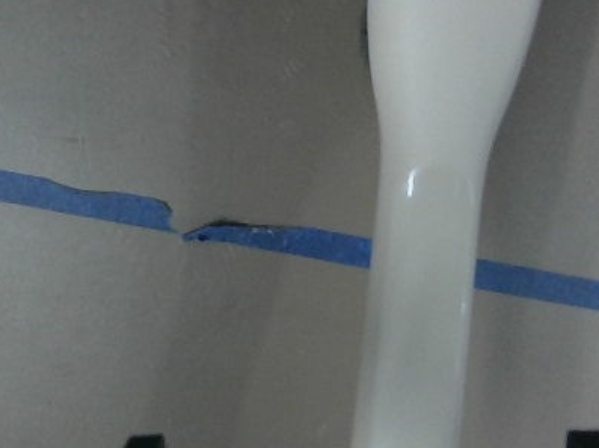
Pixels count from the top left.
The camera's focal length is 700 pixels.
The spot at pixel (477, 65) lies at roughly 6 inches from the camera.
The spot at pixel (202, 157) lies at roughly 8 inches from the camera.
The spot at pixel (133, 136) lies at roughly 8 inches from the camera.
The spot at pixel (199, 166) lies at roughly 8 inches from the camera.
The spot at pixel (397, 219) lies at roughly 6 inches from the camera.
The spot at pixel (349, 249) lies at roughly 9 inches from the camera.
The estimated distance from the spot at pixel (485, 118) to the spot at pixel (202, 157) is 4 inches.
